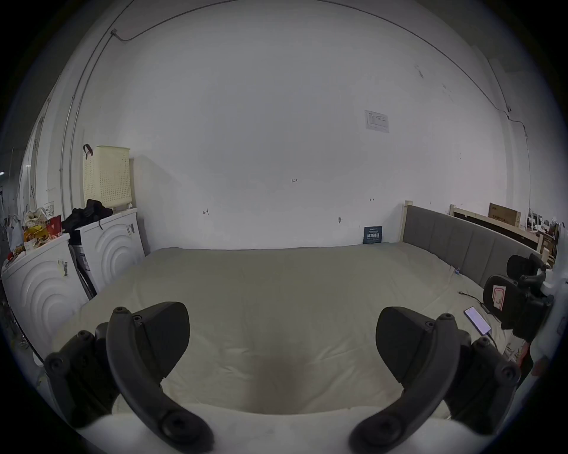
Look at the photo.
I'd like to know the distance between the spot at (401, 271) and the spot at (161, 189).
(A) 115 inches
(B) 67 inches
B

Let me know the depth of the spot at (161, 189).
(A) 42 inches
(B) 90 inches
A

What distance separates the spot at (159, 257) from the spot at (427, 270)?
(A) 36 inches
(B) 66 inches
B

How far is the spot at (218, 136) from me, looking through this camera?
(A) 39 inches
(B) 257 inches
(C) 137 inches
(D) 73 inches
A

